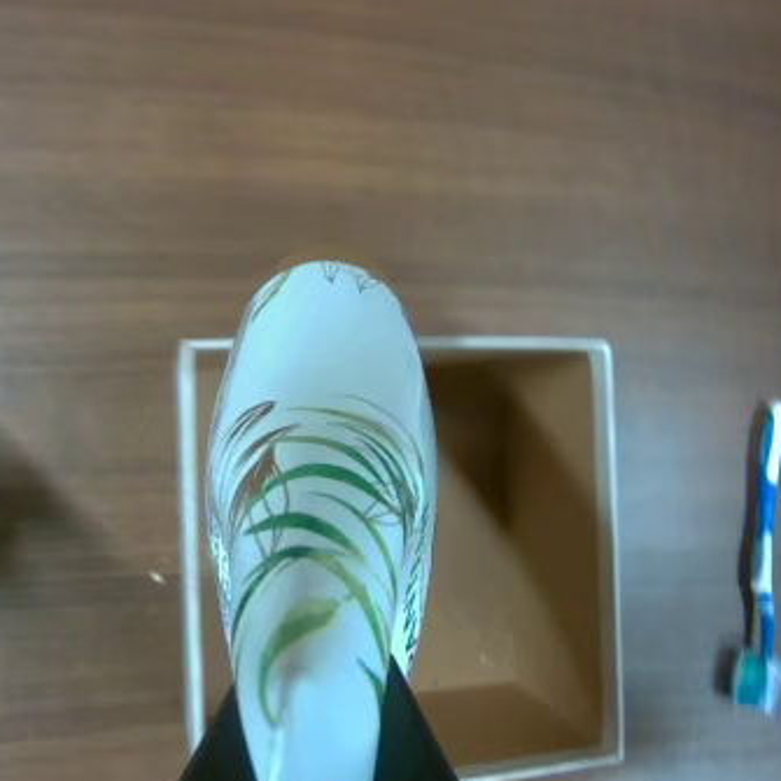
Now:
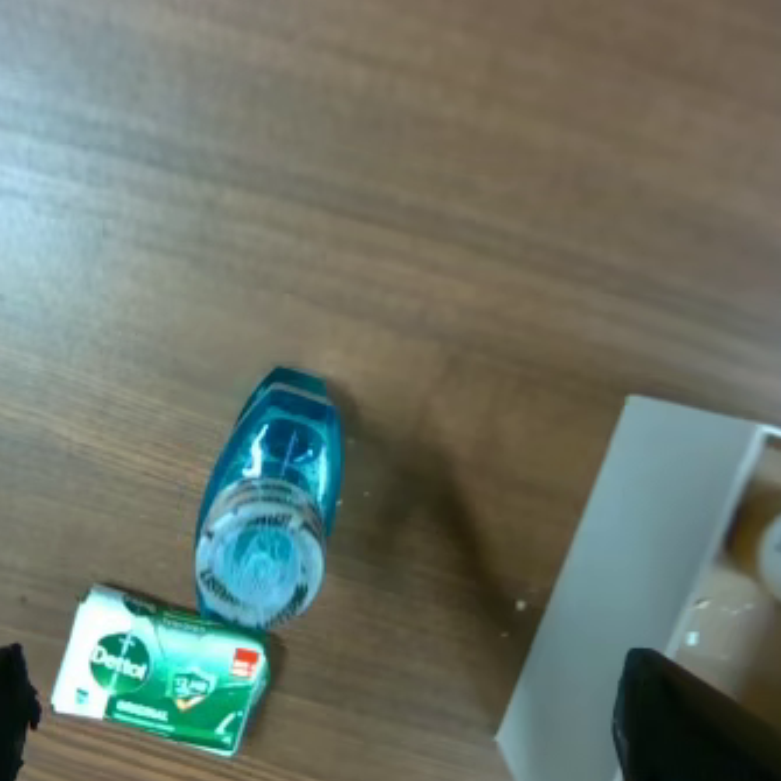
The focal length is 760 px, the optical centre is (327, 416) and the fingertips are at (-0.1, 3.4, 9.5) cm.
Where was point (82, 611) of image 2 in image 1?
out of view
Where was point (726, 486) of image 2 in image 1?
[180, 403]
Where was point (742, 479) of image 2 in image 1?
[188, 393]
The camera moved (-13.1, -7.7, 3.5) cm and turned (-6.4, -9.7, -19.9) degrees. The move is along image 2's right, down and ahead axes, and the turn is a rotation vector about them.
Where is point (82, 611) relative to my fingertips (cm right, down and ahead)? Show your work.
In image 1: out of view, so can't triangulate
Depth by eye: about 33.6 cm
Right of the camera = (x - centre x) * depth / focal length = (82 - 327) * 33.6 / 760 = -10.8 cm
Down from the camera = (y - centre y) * depth / focal length = (611 - 416) * 33.6 / 760 = 8.6 cm
Offset = (right, down, depth) - fingertips = (-10.8, 8.6, 33.6) - (-0.1, 3.4, 9.5) = (-10.7, 5.2, 24.1) cm
Between the fingers? no
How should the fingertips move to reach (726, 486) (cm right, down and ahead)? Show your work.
In image 1: (180, 403)
Lens distortion: small
Without the rotation = (180, 403) rotated by (6.4, 9.7, 19.9) degrees = (335, 293)
Shift in x = 335 - 726 = -391 px
Pixels from centre = 335 - 327 = 8 px
Depth = (focal length * move right - pixels from centre * move ahead) / shift = (760 * (-13.1) - 8 * 3.5) / (-391) = (-9956 - 28) / (-391) = -9984 / (-391) = 25.5 cm
Right of the camera = (x - centre x) * depth / focal length = (726 - 327) * 25.5 / 760 = 13.4 cm
Down from the camera = (y - centre y) * depth / focal length = (486 - 416) * 25.5 / 760 = 2.3 cm
Offset = (right, down, depth) - fingertips = (13.4, 2.3, 25.5) - (-0.1, 3.4, 9.5) = (13.5, -1.1, 16.0) cm
Between the fingers? no
